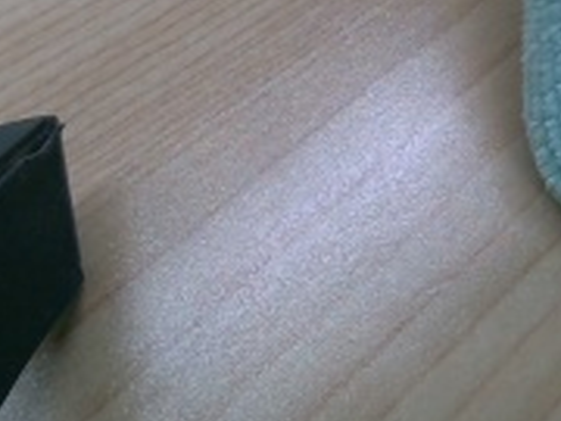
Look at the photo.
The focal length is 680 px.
[request] Which is nearer in depth, the spot at pixel 42,182 or the spot at pixel 431,120? Return JSON.
[reply] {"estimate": "spot at pixel 42,182"}
[request] What is the distance between the spot at pixel 297,260 and the spot at pixel 540,67, measured point to point, in cm? Return JSON.
[reply] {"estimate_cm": 4.4}
[request] Give me the range from the camera to the spot at pixel 29,332. I need it in cm. Return JSON.
[reply] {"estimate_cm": 8.2}
[request] Which one is farther, camera-wise: the spot at pixel 540,67 or the spot at pixel 63,32? Return JSON.
[reply] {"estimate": "spot at pixel 63,32"}
[request] At what distance from the camera does the spot at pixel 154,7 appear, in cm? Return JSON.
[reply] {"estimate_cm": 11.6}
[request] Let me know the depth of the spot at pixel 297,260. I need it in cm. Return JSON.
[reply] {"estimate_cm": 10.0}
